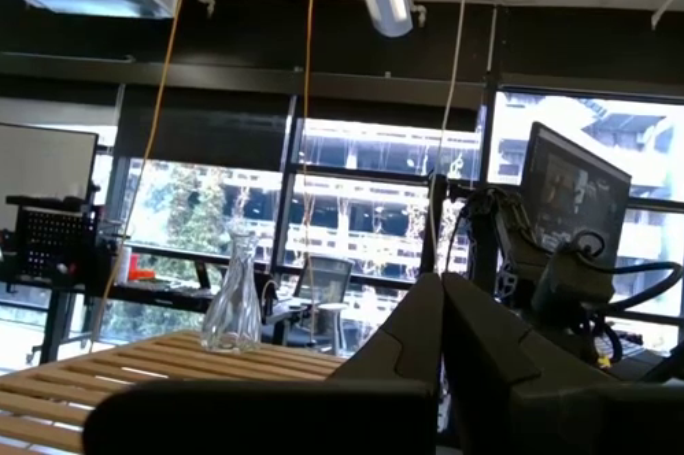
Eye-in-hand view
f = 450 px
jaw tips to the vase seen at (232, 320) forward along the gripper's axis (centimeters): 31
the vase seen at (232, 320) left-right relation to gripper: left
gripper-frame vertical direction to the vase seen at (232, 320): down
